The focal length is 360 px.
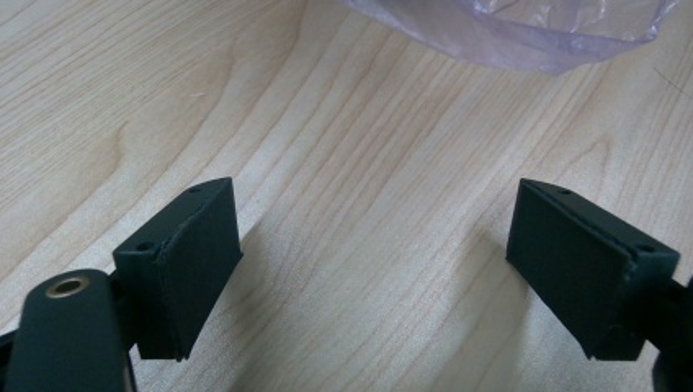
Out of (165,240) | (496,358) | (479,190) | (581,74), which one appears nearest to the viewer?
(165,240)

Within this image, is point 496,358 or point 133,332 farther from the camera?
point 496,358

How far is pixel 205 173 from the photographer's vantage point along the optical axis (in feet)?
0.37

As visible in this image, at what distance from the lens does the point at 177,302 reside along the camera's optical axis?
6.4 cm

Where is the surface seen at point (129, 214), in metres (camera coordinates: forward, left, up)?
(0.107, 0.066, -0.006)

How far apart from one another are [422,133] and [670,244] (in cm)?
8.1

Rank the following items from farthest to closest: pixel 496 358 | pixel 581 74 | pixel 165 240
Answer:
1. pixel 581 74
2. pixel 496 358
3. pixel 165 240

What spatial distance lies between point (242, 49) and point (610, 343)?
14.3cm

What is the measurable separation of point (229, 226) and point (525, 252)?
71 millimetres

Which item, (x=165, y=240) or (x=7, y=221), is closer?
(x=165, y=240)

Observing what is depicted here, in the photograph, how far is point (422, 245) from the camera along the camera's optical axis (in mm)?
104

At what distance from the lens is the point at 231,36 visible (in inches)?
5.55

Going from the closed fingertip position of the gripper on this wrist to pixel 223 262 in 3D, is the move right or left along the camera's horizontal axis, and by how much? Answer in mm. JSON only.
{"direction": "left", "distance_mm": 39}

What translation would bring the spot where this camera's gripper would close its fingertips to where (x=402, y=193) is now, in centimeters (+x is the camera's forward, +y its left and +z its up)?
(-0.2, -0.8, 0.8)

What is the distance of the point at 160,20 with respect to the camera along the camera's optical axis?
145mm

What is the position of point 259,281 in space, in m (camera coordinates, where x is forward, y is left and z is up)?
(0.099, 0.024, -0.024)

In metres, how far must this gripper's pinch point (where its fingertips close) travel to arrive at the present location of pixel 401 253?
0.02

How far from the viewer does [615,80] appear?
0.436 ft

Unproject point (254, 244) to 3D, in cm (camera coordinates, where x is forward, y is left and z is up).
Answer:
(10.3, 2.7, -1.4)

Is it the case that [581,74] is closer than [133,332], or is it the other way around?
[133,332]

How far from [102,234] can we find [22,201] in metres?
0.03

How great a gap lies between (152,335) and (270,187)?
56 mm

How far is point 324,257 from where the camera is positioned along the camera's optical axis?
0.334 feet

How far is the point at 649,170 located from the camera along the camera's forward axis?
11.6 cm

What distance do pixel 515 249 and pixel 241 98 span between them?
10.2 cm

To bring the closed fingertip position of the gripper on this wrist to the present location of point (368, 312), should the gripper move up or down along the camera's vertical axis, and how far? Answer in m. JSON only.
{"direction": "down", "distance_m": 0.024}

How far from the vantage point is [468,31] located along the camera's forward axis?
13.8cm
